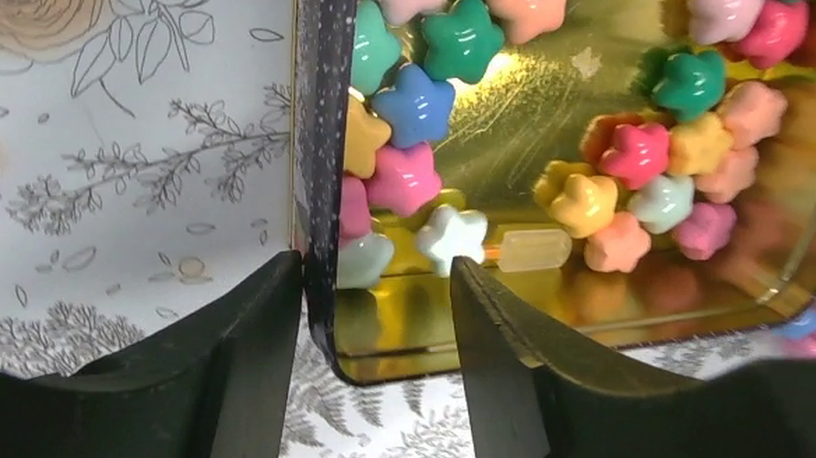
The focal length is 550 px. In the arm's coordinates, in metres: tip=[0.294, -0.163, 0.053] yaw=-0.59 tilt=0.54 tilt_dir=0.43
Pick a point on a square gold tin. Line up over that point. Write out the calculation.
Square gold tin: at (517, 122)
Going straight down, the gripper lands at: (364, 247)
Gap right in the image: about 0.057 m
Gap up in the image: about 0.028 m
Image right, in the arm's axes = (cos(yaw), sin(yaw)) = (cos(-0.59), sin(-0.59)) = (0.831, -0.556)
Image up, in the arm's axes = (-sin(yaw), cos(yaw)) = (0.556, 0.831)
Move = gap right * image right + gap up * image up = 0.057 * (0.831, -0.556) + 0.028 * (0.556, 0.831) = (0.063, -0.008) m
New position = tip + move = (0.294, -0.163) + (0.063, -0.008) = (0.357, -0.171) m
Length of the move = sqrt(0.063^2 + (-0.008)^2) = 0.064 m
Already lined up (within 0.02 m)? 0.064 >= 0.02, so no
